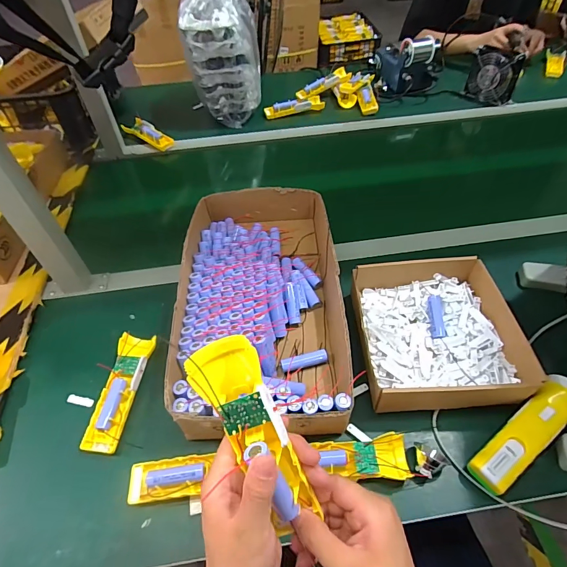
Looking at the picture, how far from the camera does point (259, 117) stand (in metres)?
1.041

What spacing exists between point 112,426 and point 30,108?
33.24 inches

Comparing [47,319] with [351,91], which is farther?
[351,91]

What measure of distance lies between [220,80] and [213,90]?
2.9 cm

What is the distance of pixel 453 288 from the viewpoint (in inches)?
22.87

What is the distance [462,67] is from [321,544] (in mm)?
1408

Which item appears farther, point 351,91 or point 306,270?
point 351,91

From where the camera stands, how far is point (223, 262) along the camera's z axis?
0.590 meters

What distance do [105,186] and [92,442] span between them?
71.4 cm

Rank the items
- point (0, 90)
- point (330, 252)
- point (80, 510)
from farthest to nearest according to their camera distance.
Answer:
1. point (0, 90)
2. point (330, 252)
3. point (80, 510)

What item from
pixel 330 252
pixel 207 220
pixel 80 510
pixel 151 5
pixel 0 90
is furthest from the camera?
pixel 151 5

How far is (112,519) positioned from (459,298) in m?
0.547

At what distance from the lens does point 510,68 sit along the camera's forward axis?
0.963 m

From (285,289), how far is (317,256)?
0.385 ft

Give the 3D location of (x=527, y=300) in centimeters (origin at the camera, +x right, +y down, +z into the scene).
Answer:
(39.4, 2.8, 60.0)

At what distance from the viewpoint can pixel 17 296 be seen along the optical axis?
2.061 feet

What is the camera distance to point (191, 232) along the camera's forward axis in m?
0.609

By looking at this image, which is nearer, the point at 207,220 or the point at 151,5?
the point at 207,220

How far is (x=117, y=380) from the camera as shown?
503mm

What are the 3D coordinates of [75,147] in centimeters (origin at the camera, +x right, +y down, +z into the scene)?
(-52.7, -34.4, 93.9)

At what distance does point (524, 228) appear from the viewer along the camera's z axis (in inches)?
26.48

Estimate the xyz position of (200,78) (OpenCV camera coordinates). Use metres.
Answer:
(-0.207, -0.513, 0.930)

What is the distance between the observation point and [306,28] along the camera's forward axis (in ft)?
7.450
